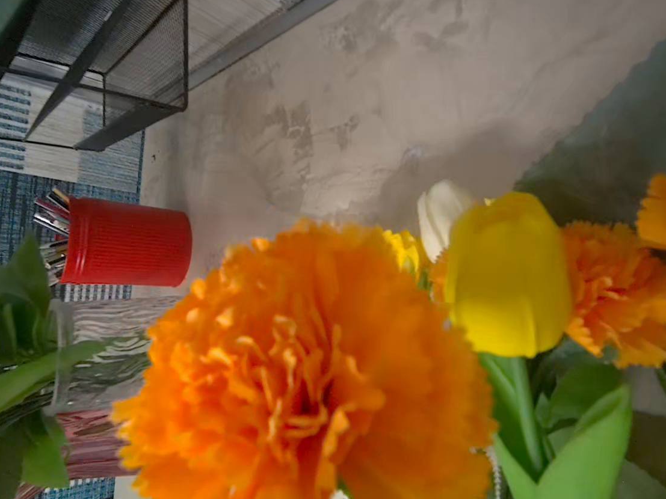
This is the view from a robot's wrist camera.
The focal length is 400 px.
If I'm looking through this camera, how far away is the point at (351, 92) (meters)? 0.349 m
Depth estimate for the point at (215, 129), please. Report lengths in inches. 20.4 in
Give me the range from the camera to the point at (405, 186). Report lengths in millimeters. 302 mm
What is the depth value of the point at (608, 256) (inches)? 5.4 in
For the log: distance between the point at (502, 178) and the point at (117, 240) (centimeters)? 43.0 cm
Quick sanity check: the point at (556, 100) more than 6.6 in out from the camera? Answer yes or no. yes
